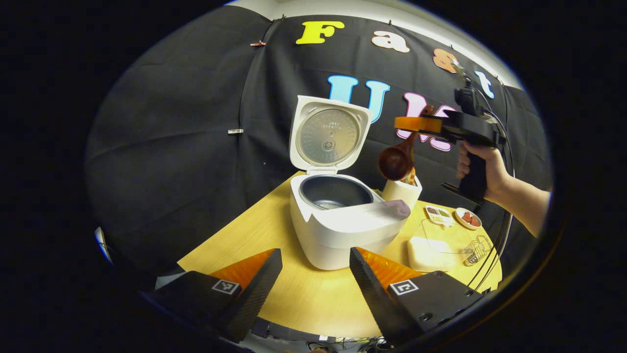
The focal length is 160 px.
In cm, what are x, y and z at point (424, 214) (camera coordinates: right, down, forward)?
(52.8, 18.9, 60.6)

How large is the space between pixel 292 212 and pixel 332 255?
8.47 inches

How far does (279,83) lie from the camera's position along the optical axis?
0.733 meters

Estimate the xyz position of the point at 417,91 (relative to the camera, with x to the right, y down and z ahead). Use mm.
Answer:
(549, -543, 575)

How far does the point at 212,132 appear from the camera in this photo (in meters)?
0.674

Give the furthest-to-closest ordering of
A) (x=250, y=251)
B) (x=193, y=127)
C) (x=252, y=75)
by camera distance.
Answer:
(x=252, y=75) → (x=193, y=127) → (x=250, y=251)

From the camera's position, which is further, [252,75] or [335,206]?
[252,75]

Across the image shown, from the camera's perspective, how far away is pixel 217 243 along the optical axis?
341mm

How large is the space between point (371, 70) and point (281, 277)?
105.7cm

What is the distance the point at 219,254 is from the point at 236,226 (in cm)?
12.7

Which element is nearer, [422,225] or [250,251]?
[250,251]

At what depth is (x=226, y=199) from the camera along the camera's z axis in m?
0.883

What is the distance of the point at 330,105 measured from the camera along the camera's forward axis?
38.8 centimetres

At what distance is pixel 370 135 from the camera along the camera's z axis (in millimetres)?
769

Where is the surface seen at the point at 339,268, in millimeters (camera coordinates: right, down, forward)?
(58, 239, 316)

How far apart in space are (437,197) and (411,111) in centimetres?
60.8

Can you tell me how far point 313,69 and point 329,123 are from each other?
60.1 cm

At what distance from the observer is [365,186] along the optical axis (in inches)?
19.00

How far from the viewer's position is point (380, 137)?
0.755m

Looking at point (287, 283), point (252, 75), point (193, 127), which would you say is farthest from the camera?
point (252, 75)

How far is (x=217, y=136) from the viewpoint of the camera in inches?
28.02

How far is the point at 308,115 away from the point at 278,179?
69.0cm
